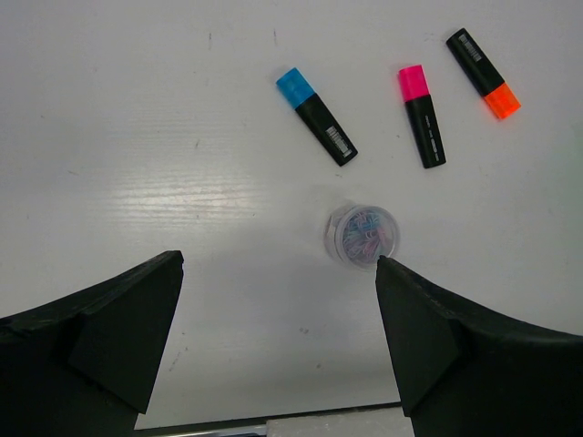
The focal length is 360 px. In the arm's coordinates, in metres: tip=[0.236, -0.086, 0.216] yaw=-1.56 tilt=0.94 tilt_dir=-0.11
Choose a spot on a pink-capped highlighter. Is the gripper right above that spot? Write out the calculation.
Pink-capped highlighter: pixel (412, 77)
Where the gripper would land: (251, 247)
Offset right in the image ≈ 0.159 m
Offset up in the image ≈ 0.173 m
Image right, in the arm's axes = (cos(yaw), sin(yaw)) = (cos(-1.56), sin(-1.56)) = (0.011, -1.000)
Image up, in the arm's axes = (-sin(yaw), cos(yaw)) = (1.000, 0.011)
Move = offset right * image right + offset up * image up = 0.159 * (0.011, -1.000) + 0.173 * (1.000, 0.011) = (0.175, -0.157) m
Goal = tip + move = (0.236, -0.086) + (0.175, -0.157) = (0.411, -0.243) m
Length of the move = sqrt(0.175^2 + (-0.157)^2) = 0.235 m
Lined up (within 0.02 m)? 0.235 >= 0.02, so no
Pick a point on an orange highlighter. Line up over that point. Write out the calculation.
Orange highlighter: pixel (475, 63)
Where the gripper would land: (251, 247)
Offset right in the image ≈ 0.230 m
Offset up in the image ≈ 0.196 m
Image right, in the arm's axes = (cos(yaw), sin(yaw)) = (cos(-1.56), sin(-1.56)) = (0.011, -1.000)
Image up, in the arm's axes = (-sin(yaw), cos(yaw)) = (1.000, 0.011)
Move = offset right * image right + offset up * image up = 0.230 * (0.011, -1.000) + 0.196 * (1.000, 0.011) = (0.199, -0.228) m
Goal = tip + move = (0.236, -0.086) + (0.199, -0.228) = (0.435, -0.314) m
Length of the move = sqrt(0.199^2 + (-0.228)^2) = 0.303 m
Already lined up (within 0.02 m)? 0.303 >= 0.02, so no
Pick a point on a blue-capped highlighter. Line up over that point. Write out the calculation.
Blue-capped highlighter: pixel (296, 90)
Where the gripper would land: (251, 247)
Offset right in the image ≈ 0.040 m
Offset up in the image ≈ 0.153 m
Image right, in the arm's axes = (cos(yaw), sin(yaw)) = (cos(-1.56), sin(-1.56)) = (0.011, -1.000)
Image up, in the arm's axes = (-sin(yaw), cos(yaw)) = (1.000, 0.011)
Move = offset right * image right + offset up * image up = 0.040 * (0.011, -1.000) + 0.153 * (1.000, 0.011) = (0.153, -0.038) m
Goal = tip + move = (0.236, -0.086) + (0.153, -0.038) = (0.389, -0.124) m
Length of the move = sqrt(0.153^2 + (-0.038)^2) = 0.158 m
Already lined up (within 0.02 m)? 0.158 >= 0.02, so no
